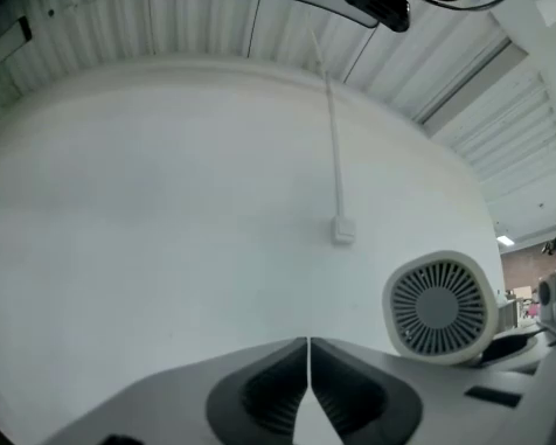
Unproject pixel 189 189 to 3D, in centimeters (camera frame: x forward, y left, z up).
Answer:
(58.6, 29.6, 11.4)

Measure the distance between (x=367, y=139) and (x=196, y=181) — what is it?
89.4 cm

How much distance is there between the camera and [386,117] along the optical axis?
1102 mm

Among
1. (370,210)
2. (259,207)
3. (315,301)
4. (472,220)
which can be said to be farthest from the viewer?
(472,220)

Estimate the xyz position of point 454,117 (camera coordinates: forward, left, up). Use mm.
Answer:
(955, -1405, 982)

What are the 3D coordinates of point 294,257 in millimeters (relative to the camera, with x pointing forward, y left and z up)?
(549, -52, -111)

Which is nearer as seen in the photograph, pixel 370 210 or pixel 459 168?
pixel 370 210

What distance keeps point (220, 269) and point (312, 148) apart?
619 millimetres

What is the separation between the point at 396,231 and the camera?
0.68m

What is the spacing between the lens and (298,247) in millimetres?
565

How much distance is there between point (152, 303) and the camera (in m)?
0.43

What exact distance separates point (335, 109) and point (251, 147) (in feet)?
2.09

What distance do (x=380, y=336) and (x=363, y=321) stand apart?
97mm

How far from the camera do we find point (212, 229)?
1.784ft

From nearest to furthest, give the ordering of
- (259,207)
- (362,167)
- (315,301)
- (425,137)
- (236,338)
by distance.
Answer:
(236,338)
(315,301)
(259,207)
(362,167)
(425,137)

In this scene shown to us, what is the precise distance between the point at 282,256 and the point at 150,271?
0.40 metres

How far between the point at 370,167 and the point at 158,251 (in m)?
0.94

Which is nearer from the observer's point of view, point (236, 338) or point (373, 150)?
point (236, 338)

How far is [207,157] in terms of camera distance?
0.65 meters

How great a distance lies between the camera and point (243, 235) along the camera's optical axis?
552mm

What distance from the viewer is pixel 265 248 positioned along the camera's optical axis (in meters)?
0.55

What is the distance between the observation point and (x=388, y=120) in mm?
1087

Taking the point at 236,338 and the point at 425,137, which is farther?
the point at 425,137
